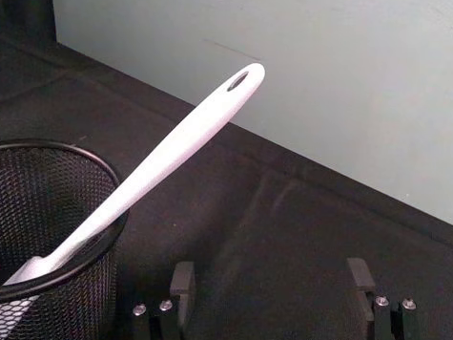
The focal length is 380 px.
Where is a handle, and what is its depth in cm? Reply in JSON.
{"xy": [214, 113], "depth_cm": 15.3}
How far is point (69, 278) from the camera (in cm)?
14.1
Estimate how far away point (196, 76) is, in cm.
80.6
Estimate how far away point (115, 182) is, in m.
0.185
